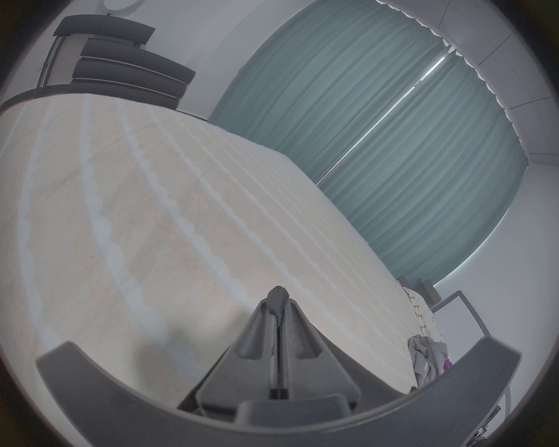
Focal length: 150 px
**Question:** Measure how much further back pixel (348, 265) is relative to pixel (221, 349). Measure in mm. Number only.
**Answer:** 308

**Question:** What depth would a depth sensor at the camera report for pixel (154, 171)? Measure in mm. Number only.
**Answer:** 153

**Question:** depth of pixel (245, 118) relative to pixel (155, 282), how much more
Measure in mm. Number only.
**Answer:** 1389

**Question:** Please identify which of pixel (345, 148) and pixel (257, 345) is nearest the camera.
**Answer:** pixel (257, 345)

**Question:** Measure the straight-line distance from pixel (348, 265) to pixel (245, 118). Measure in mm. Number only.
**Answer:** 1799

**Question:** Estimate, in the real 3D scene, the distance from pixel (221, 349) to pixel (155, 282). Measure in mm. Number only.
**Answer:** 71

